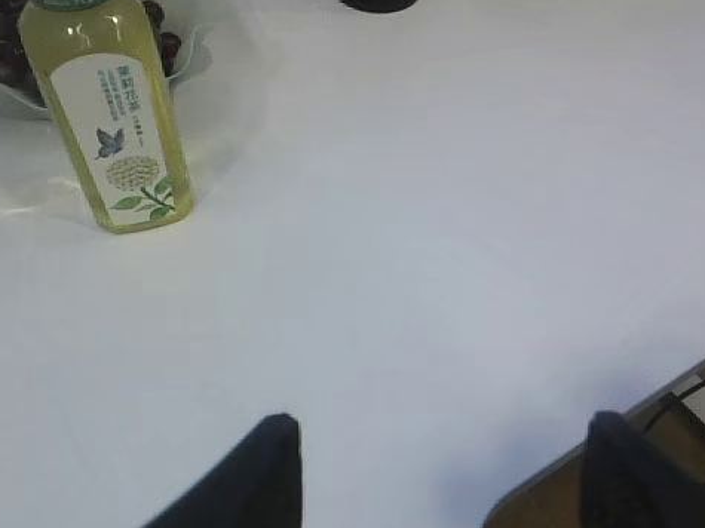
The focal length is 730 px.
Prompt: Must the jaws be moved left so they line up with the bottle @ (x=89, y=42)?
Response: Yes.

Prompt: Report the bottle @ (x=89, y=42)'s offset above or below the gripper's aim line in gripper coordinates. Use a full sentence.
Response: The TCP, moving up or down in the end effector's frame to center on the bottle @ (x=89, y=42), needs to go 0.048 metres up.

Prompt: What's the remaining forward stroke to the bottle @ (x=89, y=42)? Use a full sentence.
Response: The forward offset of the bottle @ (x=89, y=42) from the gripper's fingertips along the tool axis is 0.275 metres.

